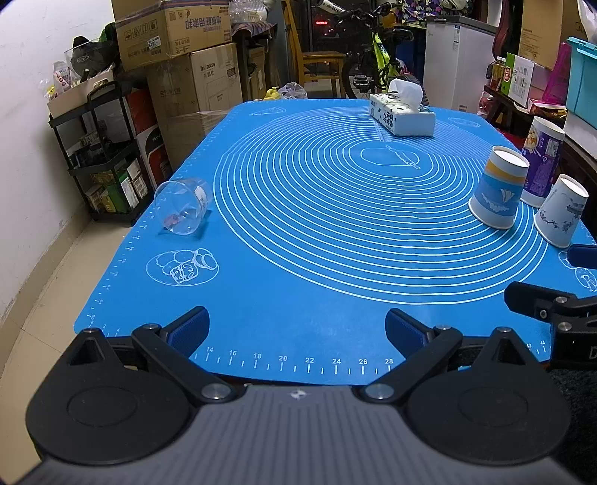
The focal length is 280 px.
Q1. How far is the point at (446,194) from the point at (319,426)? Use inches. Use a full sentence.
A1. A straight line from the point at (446,194) to the point at (319,426) would be 14.2 in long.

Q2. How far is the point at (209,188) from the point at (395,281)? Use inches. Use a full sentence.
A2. A straight line from the point at (209,188) to the point at (395,281) would be 10.8 in long.

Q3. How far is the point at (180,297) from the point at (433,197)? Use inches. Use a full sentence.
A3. A straight line from the point at (180,297) to the point at (433,197) would be 12.6 in long.

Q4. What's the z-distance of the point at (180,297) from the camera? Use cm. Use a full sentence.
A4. The distance between the lens and the point at (180,297) is 23.9 cm.

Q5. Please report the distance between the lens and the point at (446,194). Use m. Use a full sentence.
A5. The distance from the camera to the point at (446,194) is 0.335 m.

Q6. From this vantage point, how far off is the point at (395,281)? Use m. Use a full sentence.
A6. In camera coordinates, the point at (395,281) has a depth of 0.240 m.

